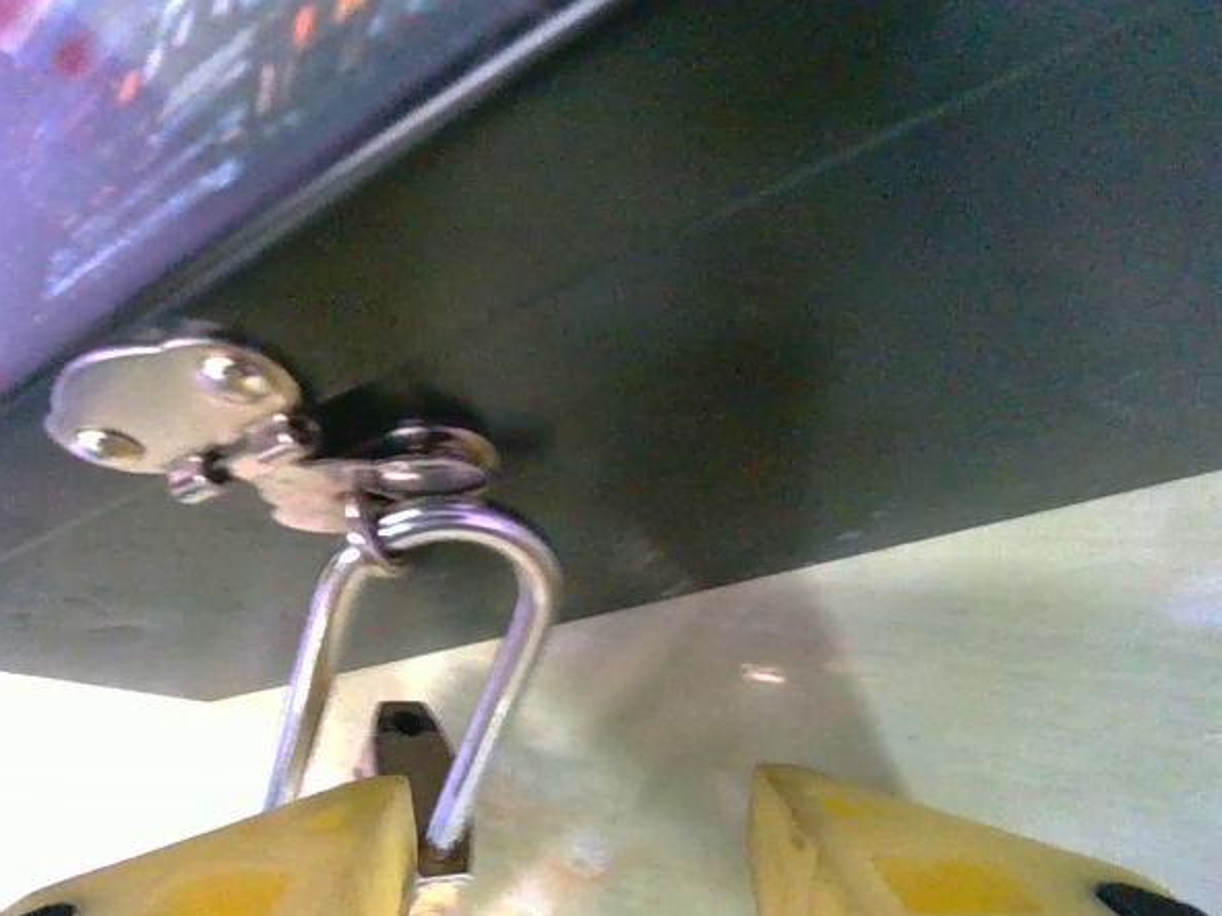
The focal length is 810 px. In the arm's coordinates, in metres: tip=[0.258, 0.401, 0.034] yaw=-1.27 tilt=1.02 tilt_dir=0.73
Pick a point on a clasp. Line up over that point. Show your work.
Clasp: pixel (178, 402)
Spot straight below the gripper: (671, 819)
Offset right in the picture ≈ 0.004 m
Offset up in the picture ≈ 0.026 m
Picture right, in the arm's axes = (cos(yaw), sin(yaw)) = (cos(-1.27), sin(-1.27)) = (0.296, -0.955)
Picture up, in the arm's axes = (-sin(yaw), cos(yaw)) = (0.955, 0.296)
Move = offset right × picture right + offset up × picture up = 0.004 × (0.296, -0.955) + 0.026 × (0.955, 0.296) = (0.026, 0.004) m
Goal = tip + move = (0.258, 0.401) + (0.026, 0.004) = (0.284, 0.405) m
Length of the move = √(0.026² + 0.004²) = 0.026 m
Already lined up (within 0.02 m)? 0.026 ≥ 0.02, so no
